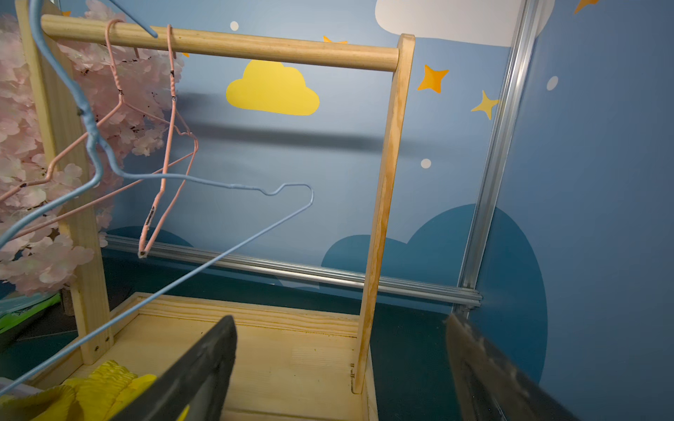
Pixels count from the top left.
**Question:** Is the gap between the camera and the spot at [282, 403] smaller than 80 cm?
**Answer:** Yes.

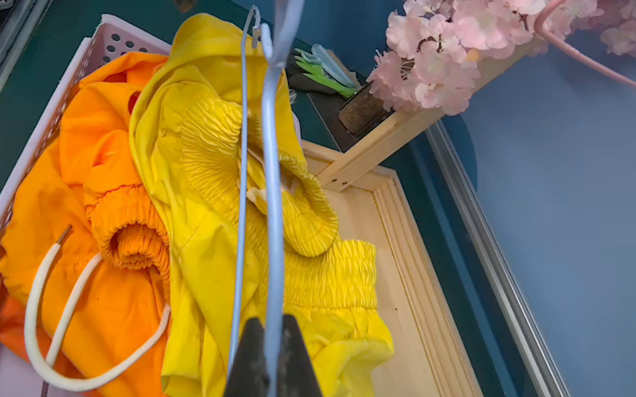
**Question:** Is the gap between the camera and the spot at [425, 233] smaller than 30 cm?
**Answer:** No.

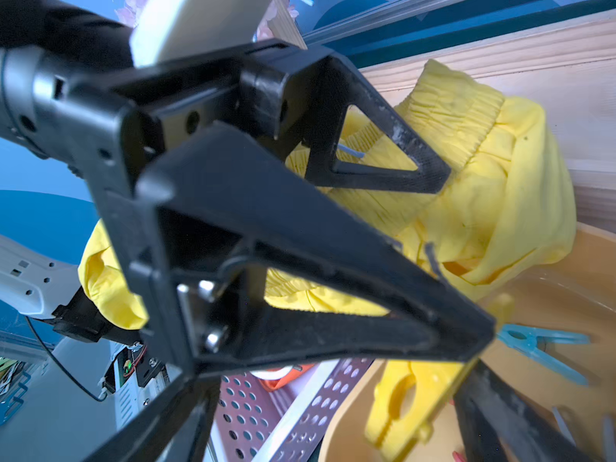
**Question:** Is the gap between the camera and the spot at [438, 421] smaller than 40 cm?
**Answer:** Yes.

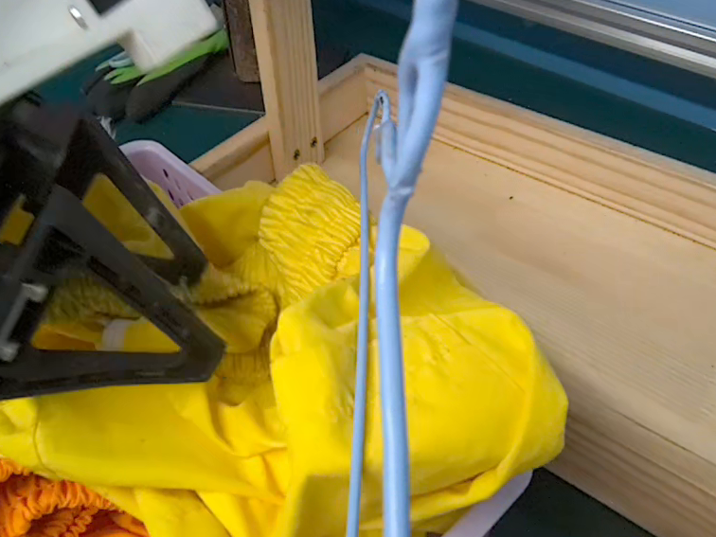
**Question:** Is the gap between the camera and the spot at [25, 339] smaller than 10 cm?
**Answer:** No.

